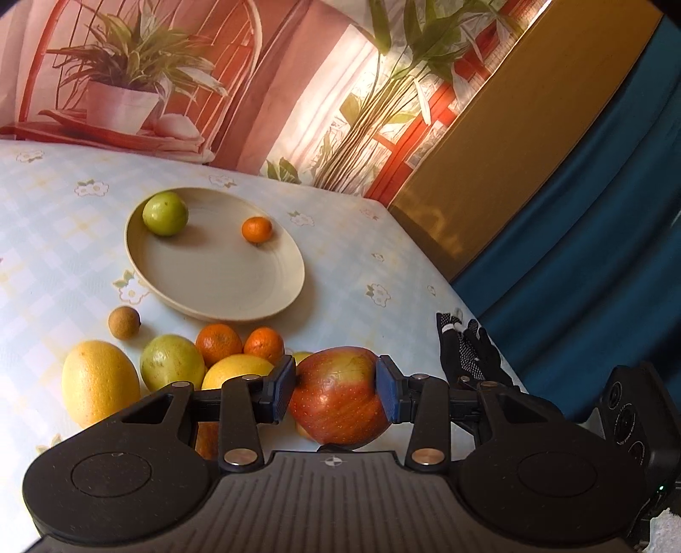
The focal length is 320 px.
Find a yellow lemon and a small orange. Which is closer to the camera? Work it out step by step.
Yellow lemon: at (100, 383), depth ≈ 13.1 cm
Small orange: at (256, 229), depth ≈ 35.0 cm
Depths: 13.1 < 35.0
Answer: yellow lemon
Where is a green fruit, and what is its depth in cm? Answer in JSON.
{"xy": [165, 212], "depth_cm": 27.2}
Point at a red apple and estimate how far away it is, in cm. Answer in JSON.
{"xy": [339, 396], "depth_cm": 14.4}
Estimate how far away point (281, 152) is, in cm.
62.4
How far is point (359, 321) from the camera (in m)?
0.38
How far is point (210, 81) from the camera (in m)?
0.43
